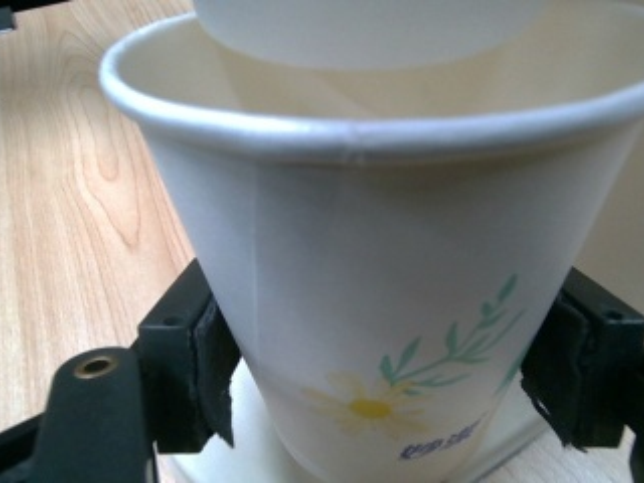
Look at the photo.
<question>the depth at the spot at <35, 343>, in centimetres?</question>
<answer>~14.5 cm</answer>
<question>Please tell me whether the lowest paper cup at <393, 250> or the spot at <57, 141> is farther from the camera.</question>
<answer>The spot at <57, 141></answer>
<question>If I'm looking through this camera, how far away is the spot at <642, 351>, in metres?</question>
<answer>~0.066 m</answer>
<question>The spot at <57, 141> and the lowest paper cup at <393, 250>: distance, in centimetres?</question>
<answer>~23.8 cm</answer>
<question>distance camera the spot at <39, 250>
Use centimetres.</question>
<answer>~17.4 cm</answer>
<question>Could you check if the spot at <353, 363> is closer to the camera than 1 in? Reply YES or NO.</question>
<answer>NO</answer>
